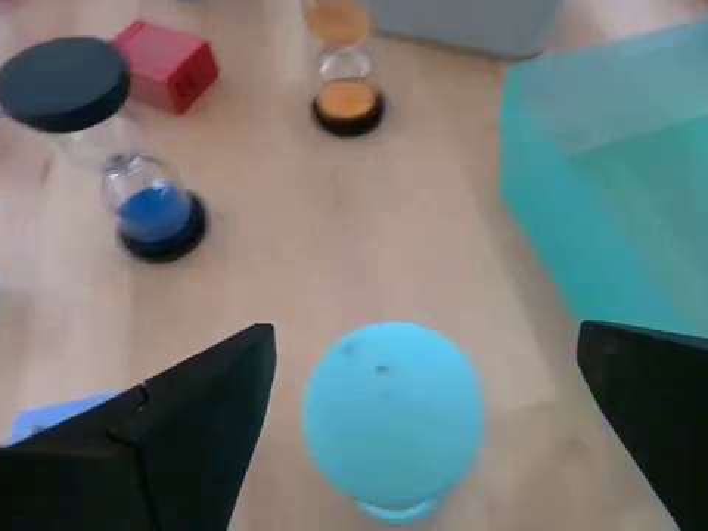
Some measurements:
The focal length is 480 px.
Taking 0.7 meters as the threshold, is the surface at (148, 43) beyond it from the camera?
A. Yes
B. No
B

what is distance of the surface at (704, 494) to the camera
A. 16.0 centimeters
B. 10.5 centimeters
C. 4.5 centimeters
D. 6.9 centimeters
D

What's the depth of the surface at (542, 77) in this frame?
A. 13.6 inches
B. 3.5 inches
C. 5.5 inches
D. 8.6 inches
D

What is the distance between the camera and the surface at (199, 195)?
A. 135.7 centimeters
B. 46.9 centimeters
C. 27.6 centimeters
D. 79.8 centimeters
C

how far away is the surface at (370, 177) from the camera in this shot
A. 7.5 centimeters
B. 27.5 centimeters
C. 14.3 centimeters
B

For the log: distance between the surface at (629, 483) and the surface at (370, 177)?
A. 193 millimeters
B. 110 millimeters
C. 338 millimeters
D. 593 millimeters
A

